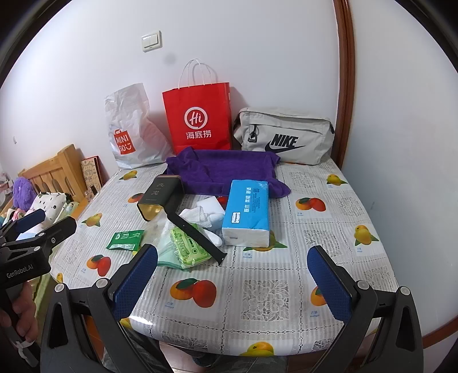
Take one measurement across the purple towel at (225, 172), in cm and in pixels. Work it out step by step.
Physical span: about 34.6 cm
Opposite edges: (165, 169), (276, 176)
Span in pixels = sqrt((276 - 165)^2 + (176 - 169)^2) = 111 px
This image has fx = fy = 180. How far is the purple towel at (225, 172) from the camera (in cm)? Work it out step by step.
Distance from the camera = focal length * physical span / span in pixels = 180 * 34.6 / 111 = 56.1 cm
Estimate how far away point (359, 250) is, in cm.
29.9
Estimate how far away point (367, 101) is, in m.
0.453
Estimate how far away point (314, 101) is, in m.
0.623
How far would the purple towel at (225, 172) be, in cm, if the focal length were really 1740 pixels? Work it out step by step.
Distance from the camera = focal length * physical span / span in pixels = 1740 * 34.6 / 111 = 542.4 cm
